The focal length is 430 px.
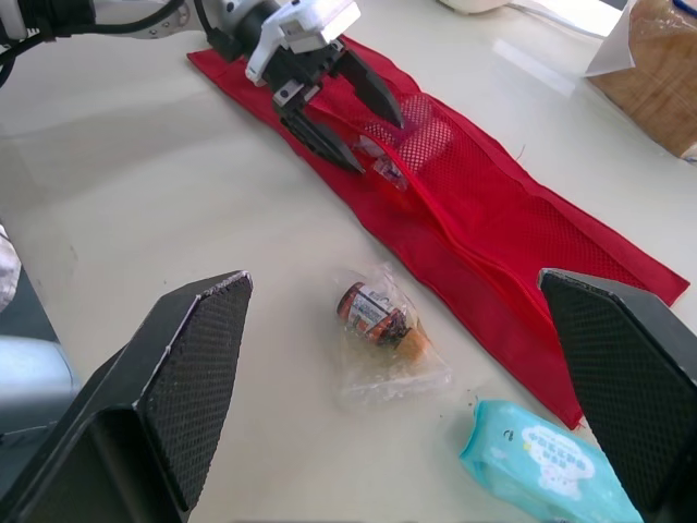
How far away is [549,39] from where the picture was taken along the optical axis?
617 mm

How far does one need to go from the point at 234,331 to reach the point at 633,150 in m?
0.540

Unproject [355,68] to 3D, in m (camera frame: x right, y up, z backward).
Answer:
(0.006, 0.161, -0.358)

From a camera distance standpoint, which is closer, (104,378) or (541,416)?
(104,378)

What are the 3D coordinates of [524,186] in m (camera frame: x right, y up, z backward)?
(0.163, 0.069, -0.396)

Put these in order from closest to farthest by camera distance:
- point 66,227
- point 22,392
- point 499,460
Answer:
point 499,460 < point 66,227 < point 22,392

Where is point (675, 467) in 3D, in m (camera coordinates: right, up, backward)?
(0.048, -0.030, -0.062)

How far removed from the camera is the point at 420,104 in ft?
1.373

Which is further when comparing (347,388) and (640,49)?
(640,49)

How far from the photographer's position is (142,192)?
34.3 centimetres

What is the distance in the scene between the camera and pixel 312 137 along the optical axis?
0.354 meters

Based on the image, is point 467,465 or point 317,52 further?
point 317,52

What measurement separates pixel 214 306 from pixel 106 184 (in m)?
0.323

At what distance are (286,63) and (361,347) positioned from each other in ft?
0.704

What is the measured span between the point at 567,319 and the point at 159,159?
1.182 ft

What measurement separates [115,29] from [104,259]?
0.171 m

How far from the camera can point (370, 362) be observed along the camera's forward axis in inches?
10.98

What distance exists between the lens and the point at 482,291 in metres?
0.316

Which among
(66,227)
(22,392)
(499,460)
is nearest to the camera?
(499,460)

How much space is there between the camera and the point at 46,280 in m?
0.290

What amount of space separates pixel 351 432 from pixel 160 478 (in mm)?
205

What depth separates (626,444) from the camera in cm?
7.1

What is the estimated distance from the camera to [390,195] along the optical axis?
361 mm
